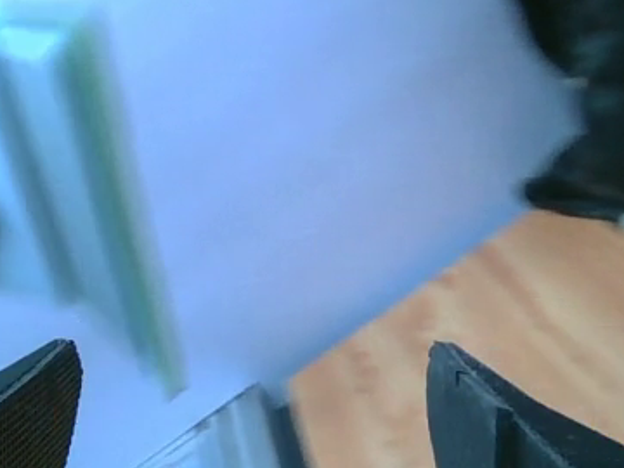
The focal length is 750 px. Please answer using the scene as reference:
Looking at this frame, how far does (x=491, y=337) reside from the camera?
685 millimetres

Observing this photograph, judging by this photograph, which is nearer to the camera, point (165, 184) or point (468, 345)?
point (468, 345)

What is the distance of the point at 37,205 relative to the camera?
9.47 inches

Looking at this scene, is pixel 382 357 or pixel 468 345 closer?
pixel 468 345

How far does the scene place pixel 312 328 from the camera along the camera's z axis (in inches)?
32.88

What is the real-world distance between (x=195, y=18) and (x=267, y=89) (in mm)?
95

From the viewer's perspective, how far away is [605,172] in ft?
2.13

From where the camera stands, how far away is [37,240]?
0.25 metres

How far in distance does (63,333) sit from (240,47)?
0.35 meters

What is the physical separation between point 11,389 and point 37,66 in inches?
5.05

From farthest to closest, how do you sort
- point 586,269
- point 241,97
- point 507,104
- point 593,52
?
point 507,104, point 241,97, point 586,269, point 593,52

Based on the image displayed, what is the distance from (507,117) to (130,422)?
0.53 m

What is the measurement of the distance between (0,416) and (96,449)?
0.79 metres

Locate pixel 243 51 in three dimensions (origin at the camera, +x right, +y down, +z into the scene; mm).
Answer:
(-66, -172, 710)

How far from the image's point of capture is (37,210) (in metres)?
0.24

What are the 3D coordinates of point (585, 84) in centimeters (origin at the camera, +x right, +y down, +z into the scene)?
(23.6, -12.9, 66.1)

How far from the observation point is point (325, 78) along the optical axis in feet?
2.41

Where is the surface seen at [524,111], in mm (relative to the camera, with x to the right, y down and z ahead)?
(219, -126, 788)

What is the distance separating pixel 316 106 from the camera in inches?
29.28

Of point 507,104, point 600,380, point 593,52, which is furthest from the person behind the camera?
point 507,104

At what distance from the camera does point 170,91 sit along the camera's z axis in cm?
71.0

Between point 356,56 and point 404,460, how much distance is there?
0.38 m

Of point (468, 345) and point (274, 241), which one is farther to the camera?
point (274, 241)
